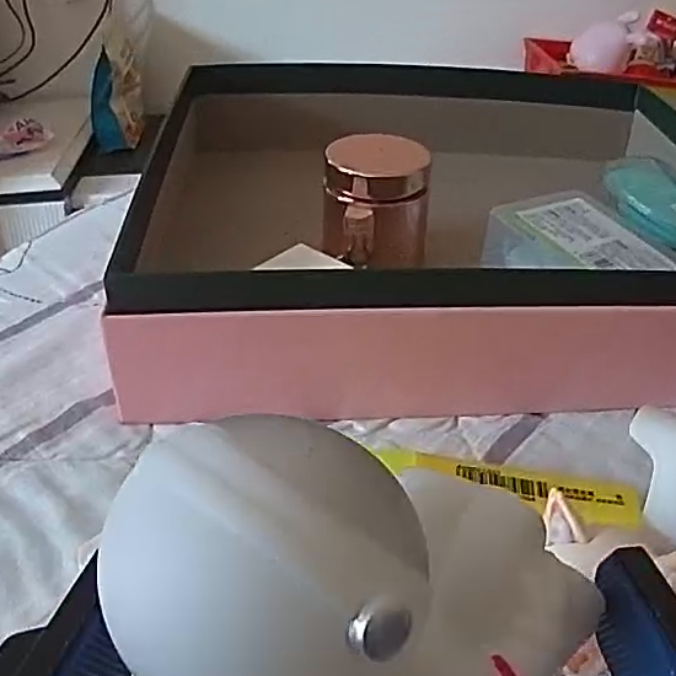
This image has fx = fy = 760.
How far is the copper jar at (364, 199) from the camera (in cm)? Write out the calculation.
True span ~ 4.3 cm
Opposite edges: (323, 197), (426, 203)
Span in pixels = sqrt((426 - 323)**2 + (203 - 197)**2) = 103 px
Depth = focal length * true span / span in pixels = 760 * 4.3 / 103 = 31.7 cm
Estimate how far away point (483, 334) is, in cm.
25.2
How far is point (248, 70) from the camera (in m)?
0.414
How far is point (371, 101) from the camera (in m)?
0.433
